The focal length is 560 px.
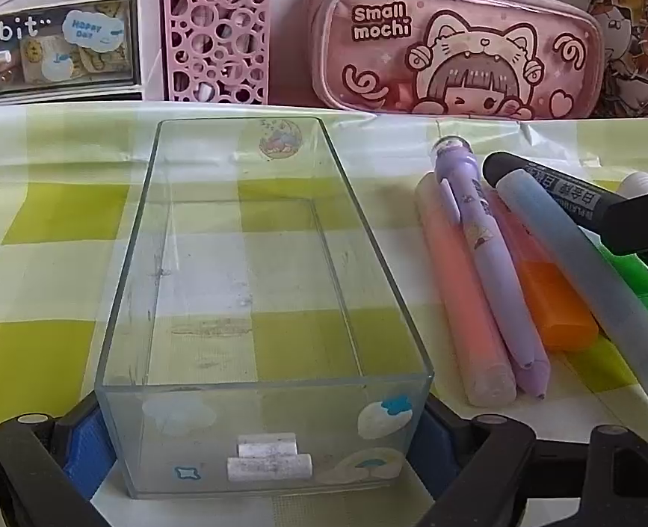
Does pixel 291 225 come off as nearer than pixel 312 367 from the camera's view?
No

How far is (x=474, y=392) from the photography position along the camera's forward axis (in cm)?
17.3

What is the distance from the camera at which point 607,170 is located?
340 mm

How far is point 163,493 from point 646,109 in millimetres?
407

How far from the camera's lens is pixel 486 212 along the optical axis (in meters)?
0.218

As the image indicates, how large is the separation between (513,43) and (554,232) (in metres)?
0.197

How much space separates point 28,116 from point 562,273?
247mm

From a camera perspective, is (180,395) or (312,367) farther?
(312,367)

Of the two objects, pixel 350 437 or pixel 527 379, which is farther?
pixel 527 379

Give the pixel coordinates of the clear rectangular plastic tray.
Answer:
[261,285]

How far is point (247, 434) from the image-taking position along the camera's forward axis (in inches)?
4.57

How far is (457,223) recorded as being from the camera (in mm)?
226

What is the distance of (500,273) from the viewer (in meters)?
0.194

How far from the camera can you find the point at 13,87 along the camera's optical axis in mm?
245

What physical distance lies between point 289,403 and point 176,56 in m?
0.302

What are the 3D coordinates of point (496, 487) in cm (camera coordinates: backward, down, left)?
(-7.7, 3.3, -2.7)

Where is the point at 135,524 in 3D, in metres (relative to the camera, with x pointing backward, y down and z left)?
(-0.125, 0.067, 0.046)

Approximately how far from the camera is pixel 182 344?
18.4 centimetres
